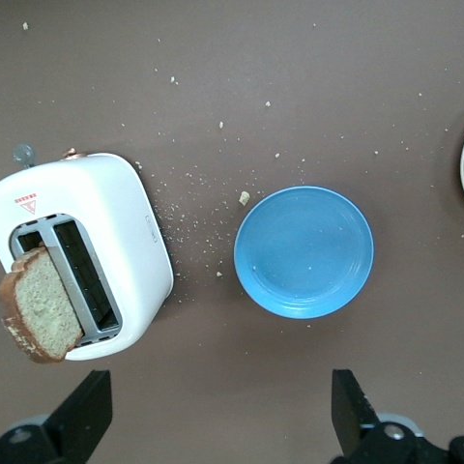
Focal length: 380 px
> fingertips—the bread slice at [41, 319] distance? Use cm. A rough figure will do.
27 cm
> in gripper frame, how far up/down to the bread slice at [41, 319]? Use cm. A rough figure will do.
4 cm down
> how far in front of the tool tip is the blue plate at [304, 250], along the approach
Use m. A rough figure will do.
0.39 m
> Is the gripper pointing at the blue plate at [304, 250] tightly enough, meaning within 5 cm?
no
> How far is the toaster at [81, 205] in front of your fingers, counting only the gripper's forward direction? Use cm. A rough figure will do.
22 cm
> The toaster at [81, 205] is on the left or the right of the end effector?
left
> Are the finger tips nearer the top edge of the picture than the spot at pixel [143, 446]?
yes
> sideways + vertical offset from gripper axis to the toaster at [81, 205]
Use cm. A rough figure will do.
16 cm left; 7 cm up
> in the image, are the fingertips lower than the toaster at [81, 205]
yes
